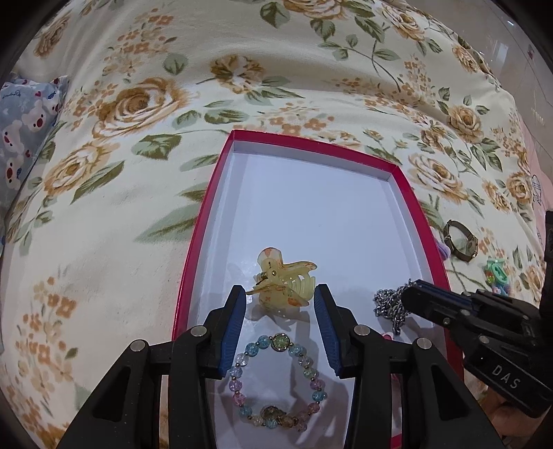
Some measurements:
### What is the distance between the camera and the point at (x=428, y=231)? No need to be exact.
18 centimeters

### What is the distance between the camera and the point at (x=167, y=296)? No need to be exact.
13 centimeters

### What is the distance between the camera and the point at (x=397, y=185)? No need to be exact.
24 centimeters

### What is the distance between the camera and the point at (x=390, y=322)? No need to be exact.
15 centimeters

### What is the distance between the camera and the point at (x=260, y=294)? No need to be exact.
13 centimeters

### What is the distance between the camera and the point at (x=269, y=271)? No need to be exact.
13 centimeters

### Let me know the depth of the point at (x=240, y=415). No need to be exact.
9 centimeters

